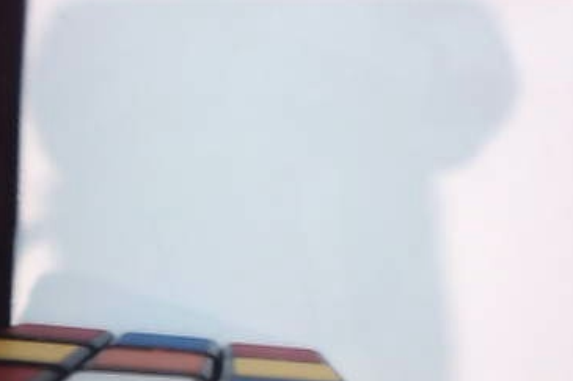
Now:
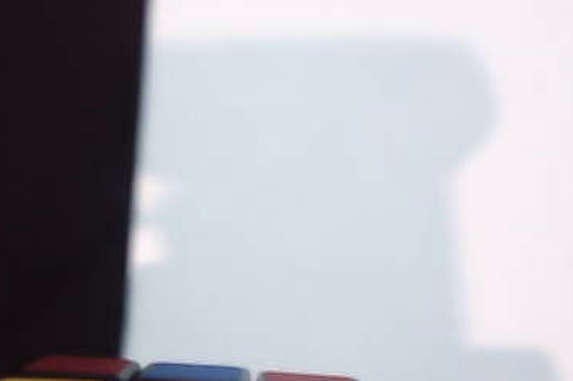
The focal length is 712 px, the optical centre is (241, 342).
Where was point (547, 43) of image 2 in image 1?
out of view
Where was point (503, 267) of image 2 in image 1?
[516, 159]
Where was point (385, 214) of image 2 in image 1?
[363, 93]
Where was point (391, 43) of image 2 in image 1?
out of view
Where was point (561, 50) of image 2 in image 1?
out of view
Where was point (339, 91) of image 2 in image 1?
out of view
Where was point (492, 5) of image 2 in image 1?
out of view
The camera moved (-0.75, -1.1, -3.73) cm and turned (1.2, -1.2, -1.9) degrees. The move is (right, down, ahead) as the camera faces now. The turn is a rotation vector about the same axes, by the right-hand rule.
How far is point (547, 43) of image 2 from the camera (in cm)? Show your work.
Match in image 1: out of view, so can't triangulate
Depth by eye: about 15.5 cm
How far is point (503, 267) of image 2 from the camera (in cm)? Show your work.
Match in image 1: (516, 159)
Lens distortion: small
Without the rotation = (516, 159) rotated by (-1.2, 1.2, 1.9) degrees = (538, 183)
Disparity in y = 183 - 267 = -84 px
Pixels from centre = 183 - 342 = -159 px
Depth = (focal length * move down - pixels from centre * move ahead) / disparity = (712 * (-1.1) - (-159) * (-3.73)) / (-84) = (-783.2 - 593.07) / (-84) = -1376.27 / (-84) = 16.4 cm
